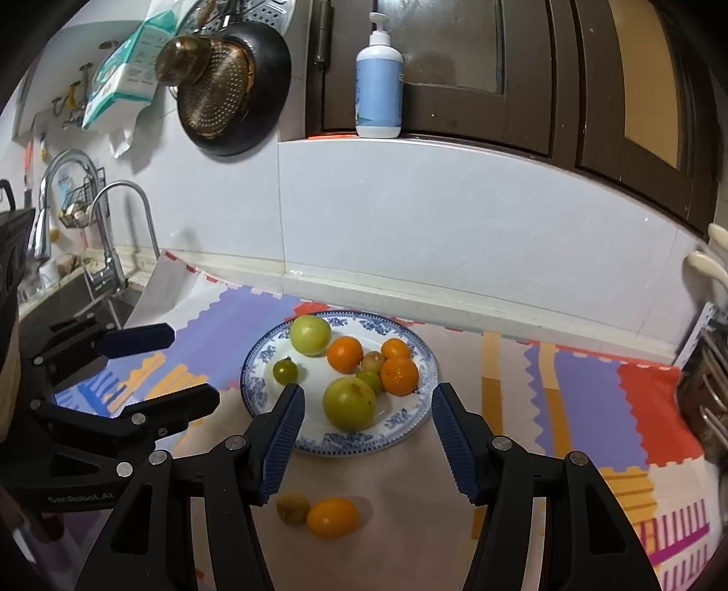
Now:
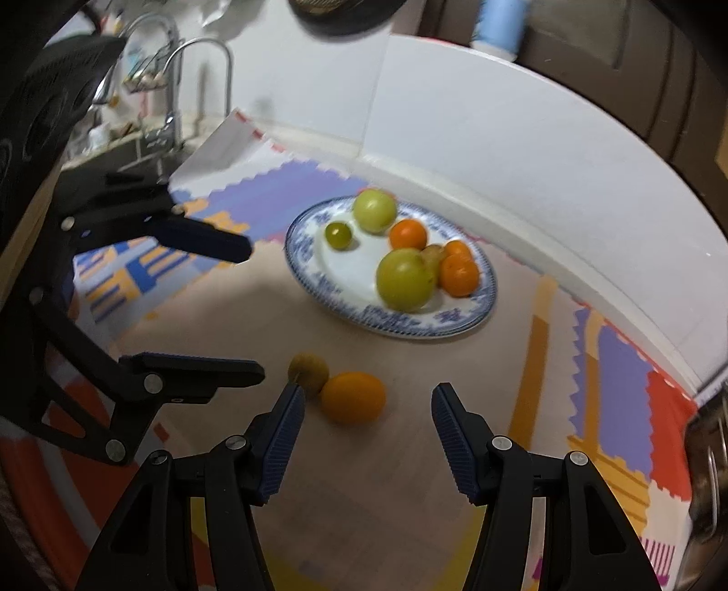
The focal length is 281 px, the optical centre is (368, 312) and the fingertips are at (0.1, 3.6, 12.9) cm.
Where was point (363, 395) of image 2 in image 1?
[337, 518]
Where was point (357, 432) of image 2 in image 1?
[343, 541]
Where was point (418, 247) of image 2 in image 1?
[355, 364]
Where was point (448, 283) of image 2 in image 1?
[391, 388]
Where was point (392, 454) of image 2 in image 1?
[378, 550]
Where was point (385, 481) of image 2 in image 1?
[379, 570]
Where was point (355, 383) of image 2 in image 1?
[331, 507]
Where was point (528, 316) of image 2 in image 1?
[476, 381]
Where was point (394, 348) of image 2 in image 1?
[357, 465]
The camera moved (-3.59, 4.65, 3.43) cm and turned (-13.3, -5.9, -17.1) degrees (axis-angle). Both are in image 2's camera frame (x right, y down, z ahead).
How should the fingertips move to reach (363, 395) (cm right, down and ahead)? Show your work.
Same point in image 1: (337, 518)
Lens distortion: too large to triangulate
Depth ~ 15.1 cm
Right of the camera = (x - centre x) * depth / focal length = (363 - 368) * 15.1 / 281 = -0.3 cm
Down from the camera = (y - centre y) * depth / focal length = (395 - 312) * 15.1 / 281 = 4.5 cm
From the fingertips = (right, down, depth) - fingertips = (-0.3, 4.5, 15.1) - (0.1, 3.6, 12.9) = (-0.4, 0.9, 2.2) cm
Would closing now pinch that exact spot? no
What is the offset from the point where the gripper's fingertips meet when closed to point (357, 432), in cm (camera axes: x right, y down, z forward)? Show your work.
Same point in image 1: (343, 541)
Lens distortion: too large to triangulate
Depth ~ 16.2 cm
Right of the camera ~ -0.7 cm
Down from the camera ~ 7.4 cm
From the fingertips = (right, down, depth) - fingertips = (-0.7, 7.4, 16.2) - (0.1, 3.6, 12.9) = (-0.8, 3.8, 3.3) cm
Would closing now pinch that exact spot? no
